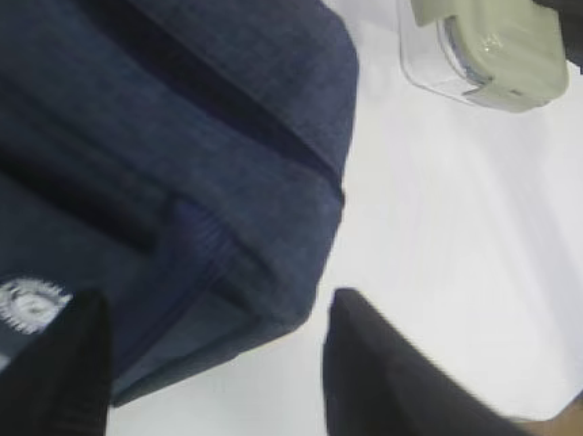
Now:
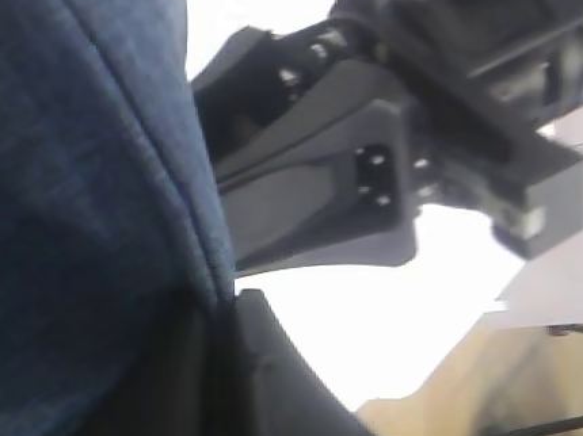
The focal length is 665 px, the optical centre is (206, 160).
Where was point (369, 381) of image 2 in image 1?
[526, 397]
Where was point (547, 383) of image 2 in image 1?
out of view
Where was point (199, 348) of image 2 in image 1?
on the gripper
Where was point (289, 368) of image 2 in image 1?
on the gripper
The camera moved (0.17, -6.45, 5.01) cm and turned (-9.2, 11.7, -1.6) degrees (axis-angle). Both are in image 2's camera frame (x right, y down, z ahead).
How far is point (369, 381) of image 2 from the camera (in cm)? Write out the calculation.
Same point in image 1: (526, 397)
Lens distortion: small
With the camera's turn undone = (526, 397) rotated by (9.2, -11.7, 1.6) degrees = (358, 276)
Parallax in y = 276 − 381 = -105 px
Pixels from centre = 276 − 160 = 116 px
Depth = (focal length × move down − pixels from centre × move ahead) ÷ parallax = (665 × (-6.45) − 116 × 5.01) ÷ (-105) = (-4289.25 − 581.16) ÷ (-105) = -4870.41 ÷ (-105) = 46.4 cm
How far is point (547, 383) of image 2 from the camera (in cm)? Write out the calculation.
Same point in image 1: out of view, so can't triangulate
Depth ≈ 221.5 cm
